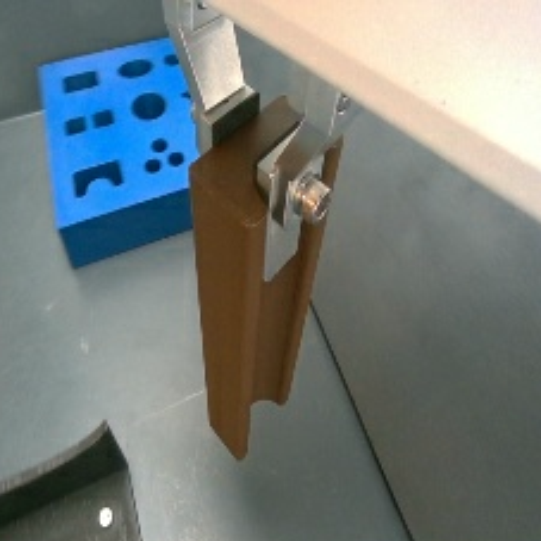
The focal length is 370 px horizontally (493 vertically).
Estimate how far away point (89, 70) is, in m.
0.483
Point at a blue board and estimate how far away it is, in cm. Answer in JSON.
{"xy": [120, 127], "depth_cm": 43.6}
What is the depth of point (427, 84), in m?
0.066
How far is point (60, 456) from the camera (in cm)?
26.5
